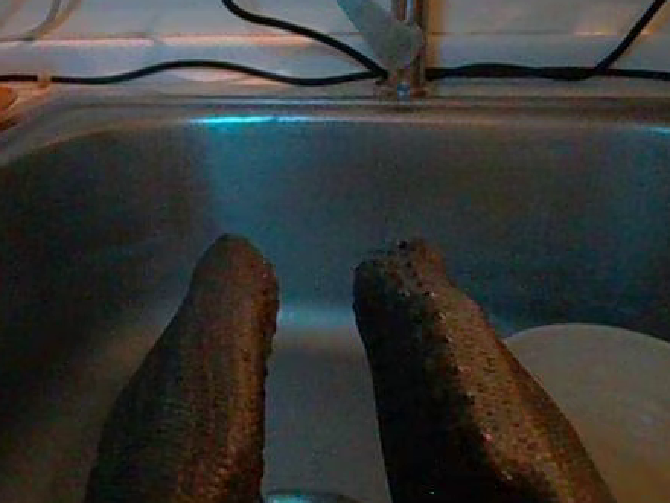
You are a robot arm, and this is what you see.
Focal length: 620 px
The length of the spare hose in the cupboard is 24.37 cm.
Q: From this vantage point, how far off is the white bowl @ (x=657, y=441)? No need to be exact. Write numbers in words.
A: Three hundred forty-nine millimetres.
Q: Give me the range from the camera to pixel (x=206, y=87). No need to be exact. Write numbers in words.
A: Four hundred ninety millimetres.
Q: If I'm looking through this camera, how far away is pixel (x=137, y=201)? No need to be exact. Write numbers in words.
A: Four hundred twenty-six millimetres.
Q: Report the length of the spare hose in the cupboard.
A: The spare hose is 24.37 cm long.
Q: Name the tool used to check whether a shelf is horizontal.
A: A spirit level
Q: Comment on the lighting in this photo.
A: The lighting is dim, with a bluish glare on the back of the sink.
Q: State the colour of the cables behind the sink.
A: The cables are black.
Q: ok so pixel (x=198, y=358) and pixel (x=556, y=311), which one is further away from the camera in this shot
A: Pixel (x=556, y=311).
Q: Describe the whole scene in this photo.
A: The camera looks down into a metal sink, with two dark, bumpy gripper fingers reaching in from the bottom edge. A round, pale dish sits in the sink on the right. Behind the sink are part of a faucet and some cables running along a pale wall.
